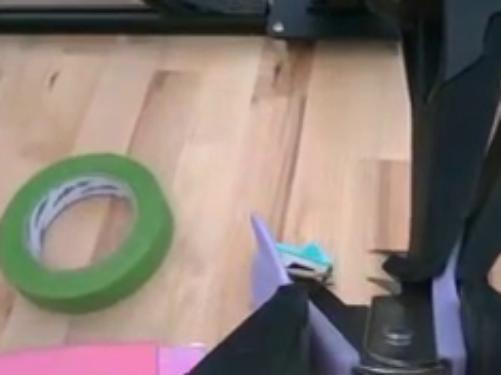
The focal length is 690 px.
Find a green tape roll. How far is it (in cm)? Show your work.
Location: (73, 290)
Edges: (3, 270), (162, 197)
Size in pixels = √((162 - 3)² + (270 - 197)²) = 175 px
Physical size ≈ 11.8 cm
Distance = focal length × physical size / size in pixels = 690 × 11.8 / 175 = 46.5 cm
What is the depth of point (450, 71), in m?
0.127
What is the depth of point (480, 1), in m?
0.129
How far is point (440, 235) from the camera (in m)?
0.124
